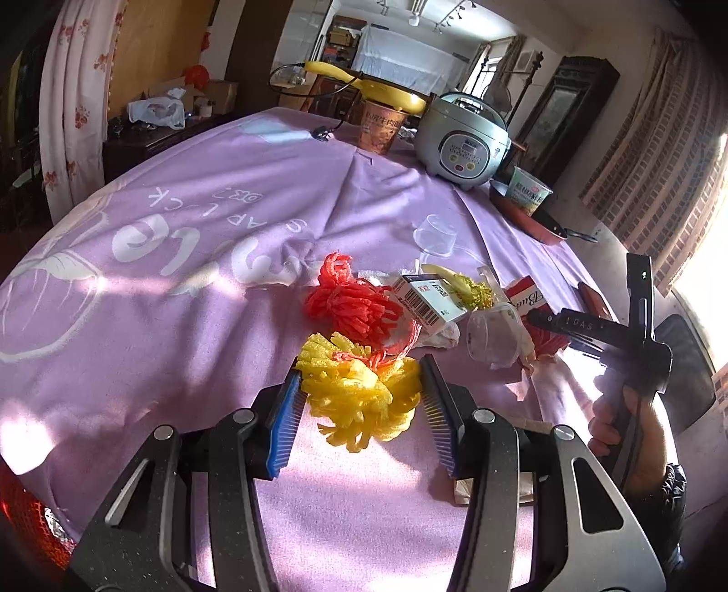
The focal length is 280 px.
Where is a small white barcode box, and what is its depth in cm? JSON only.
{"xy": [426, 303], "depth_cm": 18.0}
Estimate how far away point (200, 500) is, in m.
0.086
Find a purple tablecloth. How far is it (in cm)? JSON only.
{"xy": [205, 255], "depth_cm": 20.9}
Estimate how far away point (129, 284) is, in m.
0.160
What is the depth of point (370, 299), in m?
0.183
